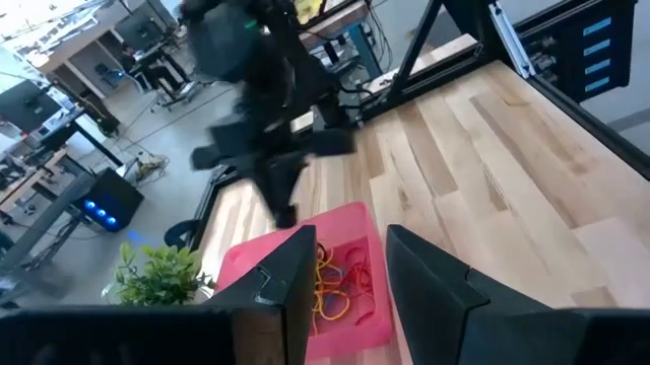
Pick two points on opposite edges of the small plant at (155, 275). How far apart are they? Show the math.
Actual size ≈ 13.1 cm
Edges: (115, 273), (206, 278)
Apparent size = √((206 - 115)² + (278 - 273)²) = 91 px
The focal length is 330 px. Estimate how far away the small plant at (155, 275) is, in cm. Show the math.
Depth = focal length × actual size / apparent size = 330 × 13.1 / 91 = 47.5 cm
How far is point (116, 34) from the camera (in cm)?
458.1
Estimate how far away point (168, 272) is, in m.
0.48
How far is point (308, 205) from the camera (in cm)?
64.1
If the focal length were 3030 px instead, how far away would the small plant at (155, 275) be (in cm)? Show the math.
Depth = focal length × actual size / apparent size = 3030 × 13.1 / 91 = 436.2 cm
